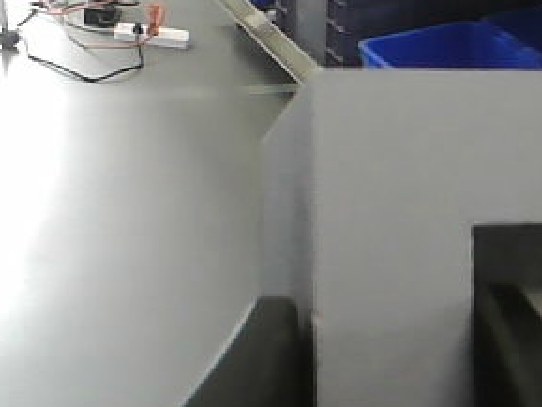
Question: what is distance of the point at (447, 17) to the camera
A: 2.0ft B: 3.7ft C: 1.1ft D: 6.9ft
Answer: D: 6.9ft

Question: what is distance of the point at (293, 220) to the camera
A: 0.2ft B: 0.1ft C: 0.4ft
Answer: C: 0.4ft

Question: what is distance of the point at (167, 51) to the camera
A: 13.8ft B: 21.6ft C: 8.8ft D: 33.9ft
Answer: C: 8.8ft

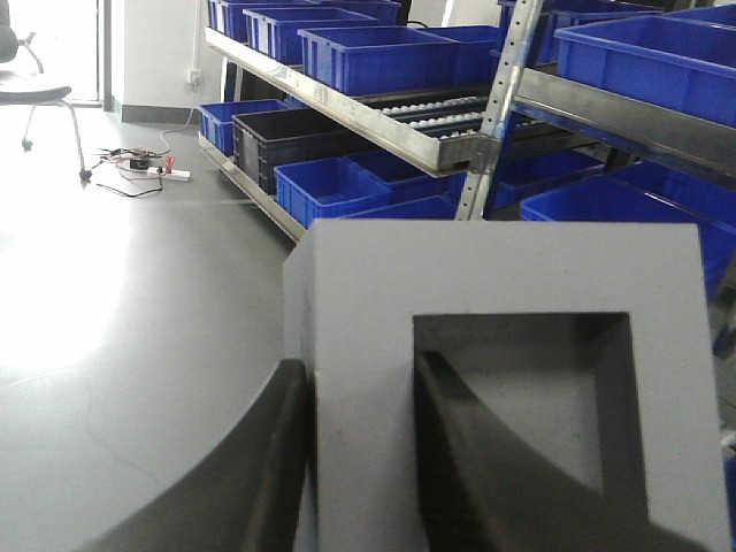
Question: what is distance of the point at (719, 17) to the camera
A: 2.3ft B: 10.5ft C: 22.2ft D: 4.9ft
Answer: D: 4.9ft

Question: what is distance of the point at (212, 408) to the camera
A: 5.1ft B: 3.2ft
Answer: A: 5.1ft

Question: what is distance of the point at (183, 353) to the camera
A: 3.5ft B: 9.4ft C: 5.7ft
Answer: C: 5.7ft

